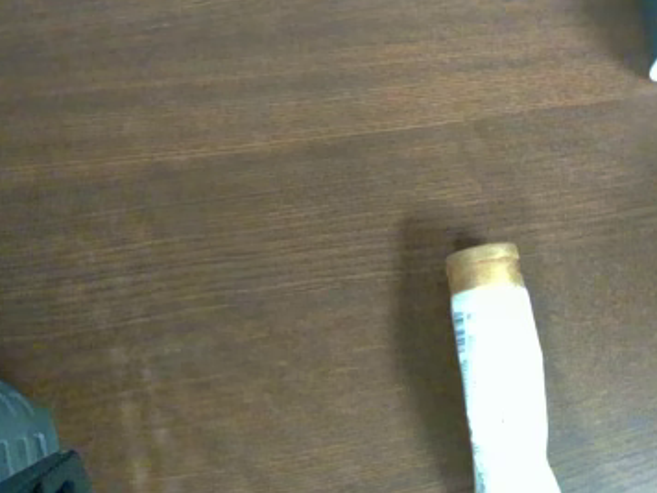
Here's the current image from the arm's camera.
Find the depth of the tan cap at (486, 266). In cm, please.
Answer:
about 37.3 centimeters
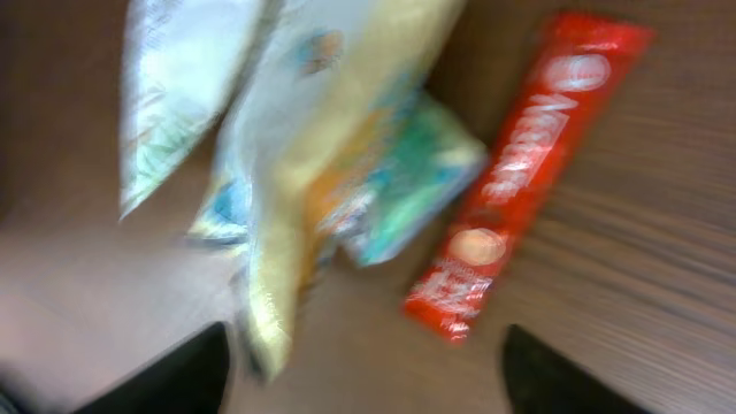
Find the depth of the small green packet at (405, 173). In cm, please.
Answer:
about 17.0 centimeters
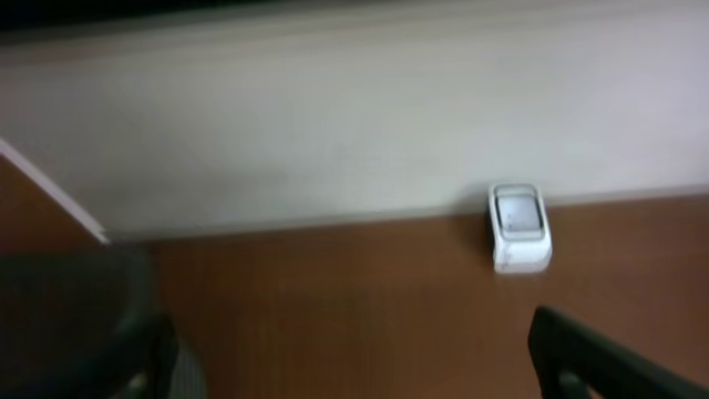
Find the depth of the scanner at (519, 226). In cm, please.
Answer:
about 60.8 centimeters
